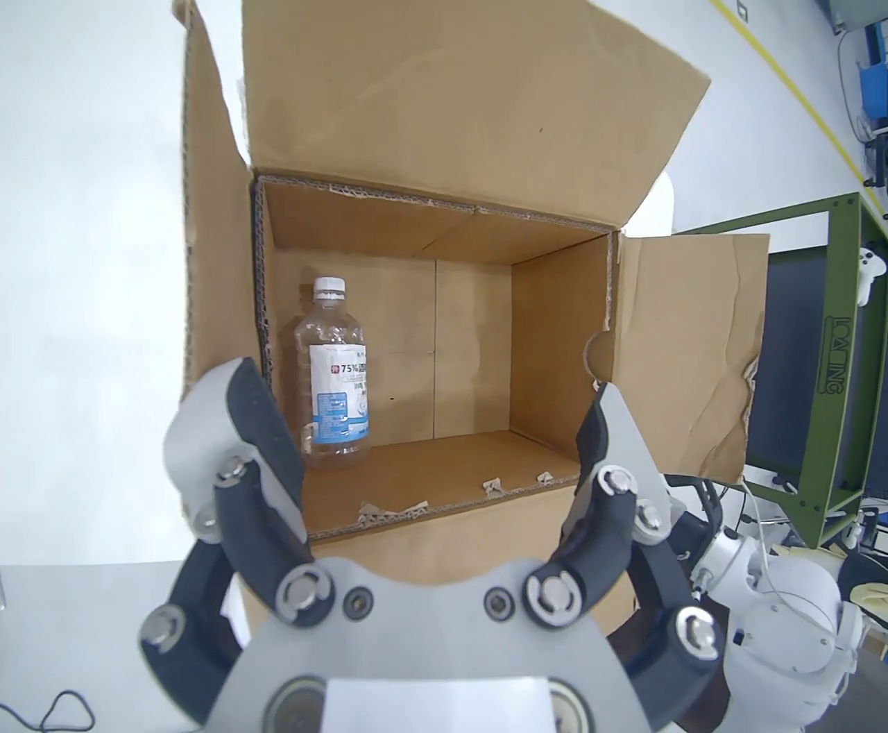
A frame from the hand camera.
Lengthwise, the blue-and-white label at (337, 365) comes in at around 90 millimeters.
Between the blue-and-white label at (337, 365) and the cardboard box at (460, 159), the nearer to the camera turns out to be the cardboard box.
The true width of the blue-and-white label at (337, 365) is 49 millimeters.
